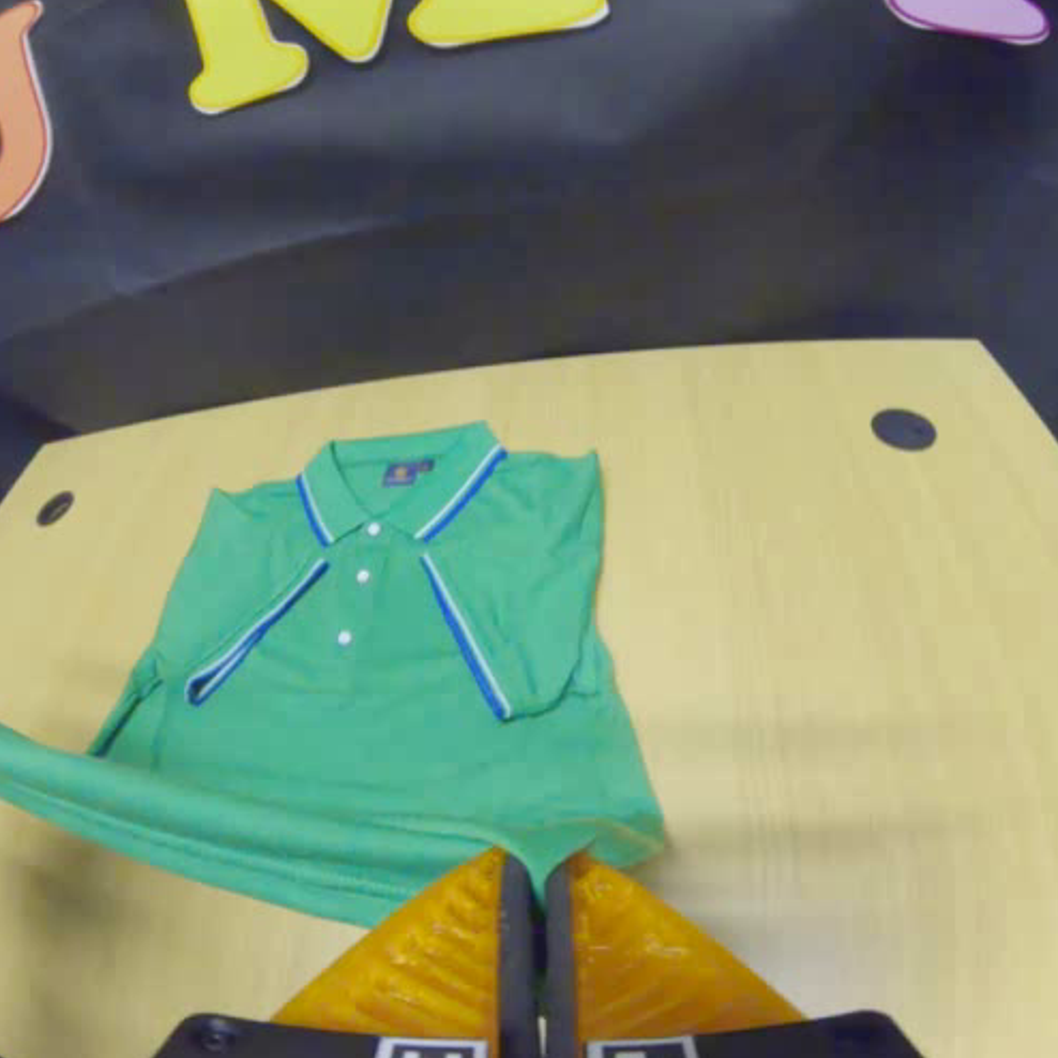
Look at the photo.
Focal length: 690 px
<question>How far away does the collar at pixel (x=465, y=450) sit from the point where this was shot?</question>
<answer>22.0 inches</answer>
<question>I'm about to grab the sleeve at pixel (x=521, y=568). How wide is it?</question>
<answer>4.2 inches</answer>
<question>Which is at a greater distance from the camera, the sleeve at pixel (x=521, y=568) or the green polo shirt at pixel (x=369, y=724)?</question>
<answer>the sleeve</answer>
